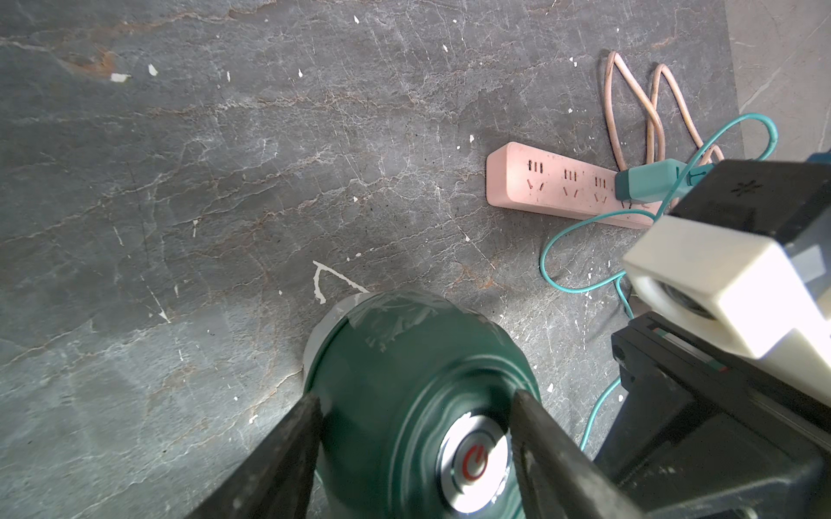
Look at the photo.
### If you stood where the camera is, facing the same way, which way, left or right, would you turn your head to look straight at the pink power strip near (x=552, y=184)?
right

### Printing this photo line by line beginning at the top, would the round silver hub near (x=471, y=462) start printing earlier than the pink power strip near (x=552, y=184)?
no

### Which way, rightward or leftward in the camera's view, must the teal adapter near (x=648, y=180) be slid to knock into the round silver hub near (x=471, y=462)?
leftward

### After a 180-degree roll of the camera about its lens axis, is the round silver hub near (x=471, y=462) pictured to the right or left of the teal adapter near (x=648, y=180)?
right

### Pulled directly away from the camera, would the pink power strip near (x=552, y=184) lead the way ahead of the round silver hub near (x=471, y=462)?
yes

